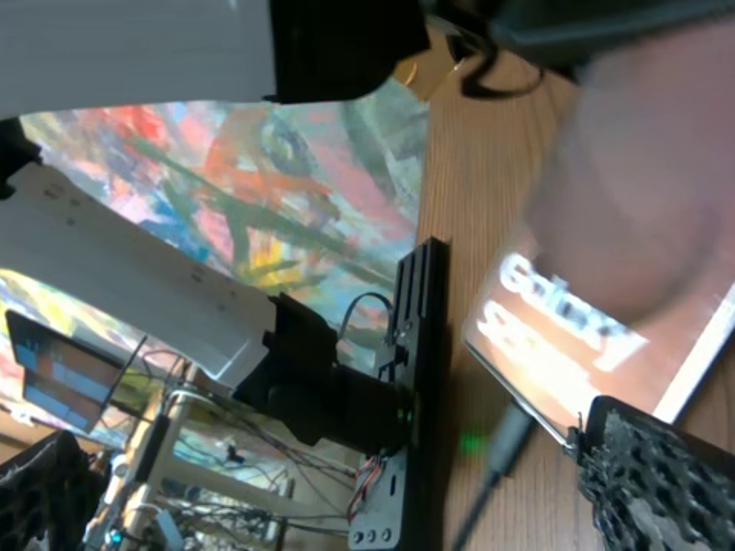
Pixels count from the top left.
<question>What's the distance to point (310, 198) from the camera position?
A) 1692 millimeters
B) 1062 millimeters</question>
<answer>B</answer>
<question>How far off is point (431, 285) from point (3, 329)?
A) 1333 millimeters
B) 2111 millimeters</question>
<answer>B</answer>
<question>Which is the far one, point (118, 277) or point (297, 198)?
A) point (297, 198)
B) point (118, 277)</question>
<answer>A</answer>
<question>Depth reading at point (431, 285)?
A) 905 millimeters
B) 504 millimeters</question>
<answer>B</answer>
